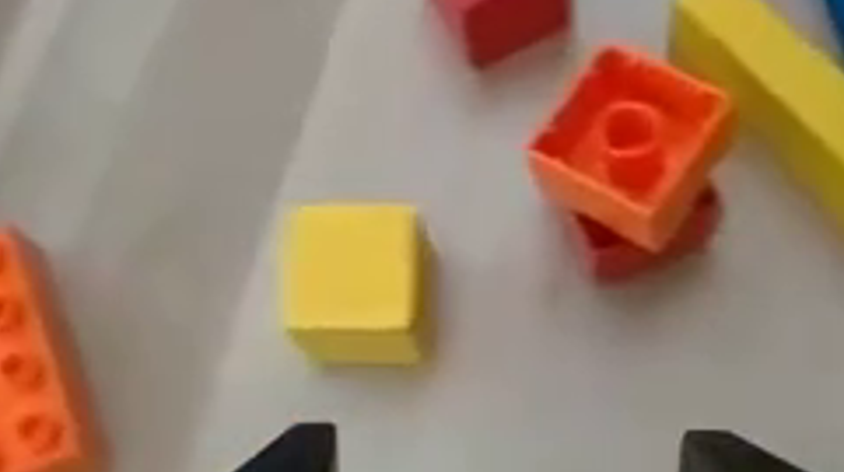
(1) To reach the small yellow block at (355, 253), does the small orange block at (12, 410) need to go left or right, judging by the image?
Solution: right
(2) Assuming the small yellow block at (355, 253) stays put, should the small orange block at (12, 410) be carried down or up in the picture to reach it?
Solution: up
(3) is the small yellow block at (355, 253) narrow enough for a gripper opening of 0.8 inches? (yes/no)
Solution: no
